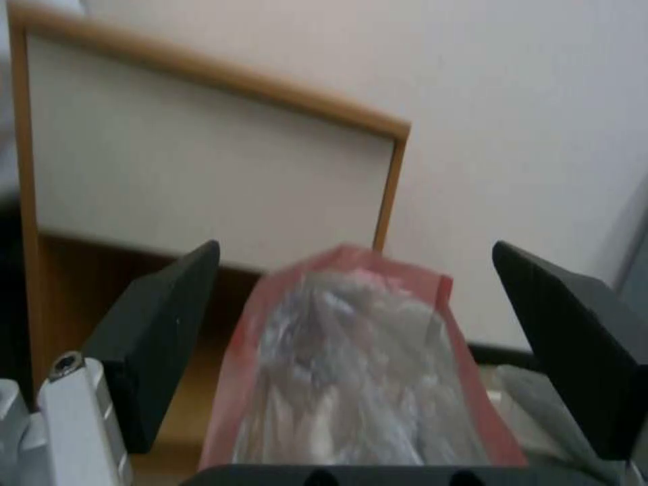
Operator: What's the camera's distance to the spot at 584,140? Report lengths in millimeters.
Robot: Around 787 millimeters.
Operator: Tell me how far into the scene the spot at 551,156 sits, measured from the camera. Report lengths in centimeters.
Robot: The camera is 78.8 centimeters from the spot at 551,156.
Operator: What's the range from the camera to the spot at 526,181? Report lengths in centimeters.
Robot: Maybe 79.8 centimeters.
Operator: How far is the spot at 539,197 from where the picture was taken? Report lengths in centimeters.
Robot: That's 81.5 centimeters.
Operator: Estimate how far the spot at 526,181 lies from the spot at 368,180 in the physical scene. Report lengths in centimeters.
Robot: Roughly 60.3 centimeters.
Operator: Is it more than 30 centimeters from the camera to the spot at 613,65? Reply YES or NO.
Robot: YES
